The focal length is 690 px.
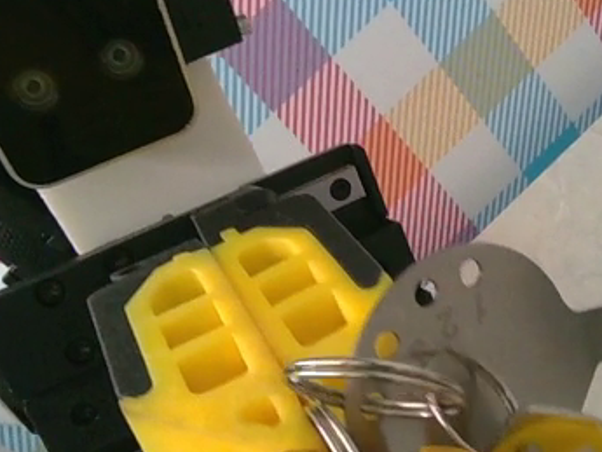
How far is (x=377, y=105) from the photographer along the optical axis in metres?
0.77

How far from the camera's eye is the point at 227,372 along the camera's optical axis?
115 millimetres

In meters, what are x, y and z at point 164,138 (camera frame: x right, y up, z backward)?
(-0.031, 0.020, -0.163)

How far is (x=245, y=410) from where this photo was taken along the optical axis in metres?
0.10

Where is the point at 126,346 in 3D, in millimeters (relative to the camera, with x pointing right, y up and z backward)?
(-31, -21, -124)

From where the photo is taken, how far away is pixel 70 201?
0.540 ft

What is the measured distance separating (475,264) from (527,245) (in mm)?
609

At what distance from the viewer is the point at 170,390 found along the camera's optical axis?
0.11m

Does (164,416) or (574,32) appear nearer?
(164,416)

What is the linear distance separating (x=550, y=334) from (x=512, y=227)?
24.99 inches

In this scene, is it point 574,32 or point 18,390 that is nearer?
point 18,390

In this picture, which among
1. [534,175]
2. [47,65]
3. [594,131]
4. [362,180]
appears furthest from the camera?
[534,175]

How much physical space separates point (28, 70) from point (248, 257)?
0.06 m

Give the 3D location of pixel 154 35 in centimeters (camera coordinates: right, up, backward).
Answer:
(-3.1, 4.0, -14.9)

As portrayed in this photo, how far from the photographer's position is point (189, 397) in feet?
0.36

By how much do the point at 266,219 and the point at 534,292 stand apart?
2.35 inches

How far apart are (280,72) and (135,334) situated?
0.64 m

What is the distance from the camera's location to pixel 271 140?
2.465 ft

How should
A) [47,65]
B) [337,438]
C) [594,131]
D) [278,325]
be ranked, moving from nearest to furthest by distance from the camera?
[337,438] → [278,325] → [47,65] → [594,131]

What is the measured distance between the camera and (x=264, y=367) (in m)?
0.11

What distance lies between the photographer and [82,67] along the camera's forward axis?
0.484ft

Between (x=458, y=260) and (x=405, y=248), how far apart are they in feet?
0.23

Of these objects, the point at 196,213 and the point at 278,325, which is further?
the point at 196,213
